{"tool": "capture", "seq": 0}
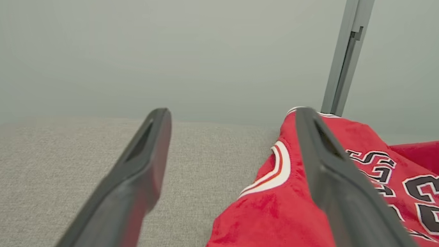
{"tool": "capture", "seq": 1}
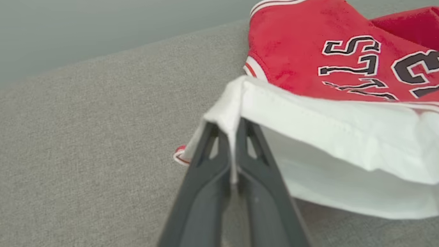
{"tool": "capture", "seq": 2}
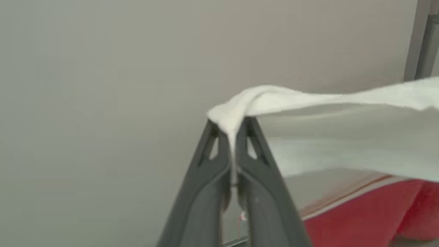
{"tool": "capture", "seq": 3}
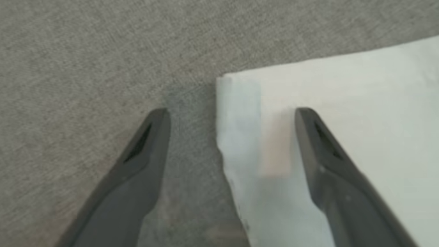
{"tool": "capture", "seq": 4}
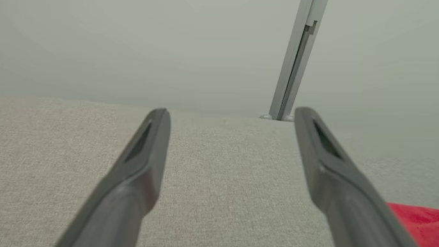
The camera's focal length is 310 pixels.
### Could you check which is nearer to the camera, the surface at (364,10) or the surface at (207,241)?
The nearer one is the surface at (207,241).

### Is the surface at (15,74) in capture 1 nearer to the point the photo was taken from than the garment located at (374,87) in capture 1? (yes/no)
No.

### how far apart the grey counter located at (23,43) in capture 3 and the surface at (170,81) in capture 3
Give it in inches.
Straight line: 2.2in.

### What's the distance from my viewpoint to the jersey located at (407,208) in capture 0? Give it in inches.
It's about 12.1in away.

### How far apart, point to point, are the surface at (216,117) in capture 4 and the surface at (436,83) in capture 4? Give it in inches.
Close to 28.4in.

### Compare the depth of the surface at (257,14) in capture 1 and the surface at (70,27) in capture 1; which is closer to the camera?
Pretty sure it's the surface at (257,14) in capture 1.

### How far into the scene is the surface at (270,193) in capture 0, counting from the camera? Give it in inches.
Estimated at 11.8in.

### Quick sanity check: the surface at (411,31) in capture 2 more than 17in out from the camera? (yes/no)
No.

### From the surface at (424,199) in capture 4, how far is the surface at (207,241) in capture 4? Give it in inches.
10.8in or so.

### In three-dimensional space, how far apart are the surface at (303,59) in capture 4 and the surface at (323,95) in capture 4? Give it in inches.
It comes to 5.0in.

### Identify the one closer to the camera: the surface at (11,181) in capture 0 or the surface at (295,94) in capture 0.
The surface at (11,181) in capture 0 is closer to the camera.

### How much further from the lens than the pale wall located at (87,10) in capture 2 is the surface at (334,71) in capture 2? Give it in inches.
Depth difference is 2.5in.

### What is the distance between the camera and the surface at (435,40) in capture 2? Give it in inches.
The depth is 13.9in.

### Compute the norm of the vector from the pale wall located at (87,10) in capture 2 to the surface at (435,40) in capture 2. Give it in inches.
Somewhere around 15.4in.

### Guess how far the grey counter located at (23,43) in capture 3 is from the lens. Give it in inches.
Around 4.5in.

